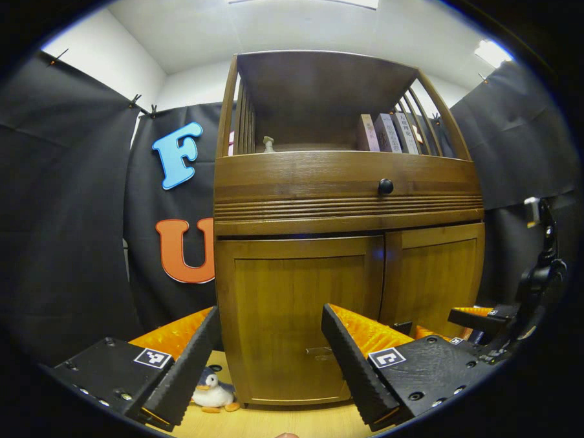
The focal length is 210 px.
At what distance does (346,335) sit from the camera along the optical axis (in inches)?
3.70

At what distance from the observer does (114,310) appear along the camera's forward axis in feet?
1.64

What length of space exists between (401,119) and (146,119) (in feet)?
3.88

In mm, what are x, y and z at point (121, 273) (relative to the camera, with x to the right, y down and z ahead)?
(-675, 251, 591)

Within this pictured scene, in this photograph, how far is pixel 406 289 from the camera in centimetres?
29.8

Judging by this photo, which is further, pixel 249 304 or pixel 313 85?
pixel 313 85

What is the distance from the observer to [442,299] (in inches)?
11.60

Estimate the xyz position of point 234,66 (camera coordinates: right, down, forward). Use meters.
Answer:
(-0.139, -0.452, 0.382)

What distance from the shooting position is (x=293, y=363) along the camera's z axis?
0.29 metres

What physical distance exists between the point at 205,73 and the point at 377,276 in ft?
6.00

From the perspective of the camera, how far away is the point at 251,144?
615 millimetres

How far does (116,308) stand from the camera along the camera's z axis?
0.52 meters

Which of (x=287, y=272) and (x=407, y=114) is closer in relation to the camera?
(x=287, y=272)

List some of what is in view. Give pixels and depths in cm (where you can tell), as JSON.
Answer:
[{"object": "round dark knob", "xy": [385, 186], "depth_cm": 29.5}, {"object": "small toy penguin", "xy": [213, 393]}]

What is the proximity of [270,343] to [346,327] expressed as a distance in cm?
25.1

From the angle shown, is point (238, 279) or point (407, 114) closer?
point (238, 279)

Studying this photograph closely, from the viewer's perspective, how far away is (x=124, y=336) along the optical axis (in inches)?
19.36

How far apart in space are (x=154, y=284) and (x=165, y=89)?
5.340 ft
